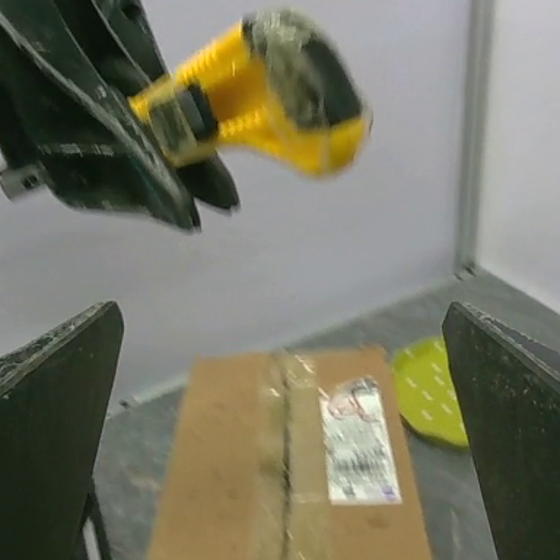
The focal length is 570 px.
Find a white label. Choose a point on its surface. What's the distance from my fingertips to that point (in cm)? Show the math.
Where the fingertips would meet: pixel (283, 317), depth ≈ 14.9 cm
White label: pixel (359, 454), depth ≈ 43.9 cm
Ahead = object depth - fingertip depth = 43.9 - 14.9 = 29.0 cm
Right of the fingertips ≈ 5.5 cm
Down from the fingertips ≈ 14.6 cm
Straight-line distance = √(ahead² + right² + down²) = √(29.0² + 5.5² + 14.6²) = 32.9 cm
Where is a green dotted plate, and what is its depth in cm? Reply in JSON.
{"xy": [428, 400], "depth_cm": 72.6}
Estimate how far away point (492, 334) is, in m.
0.12
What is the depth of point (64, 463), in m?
0.11
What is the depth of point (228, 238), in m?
0.84
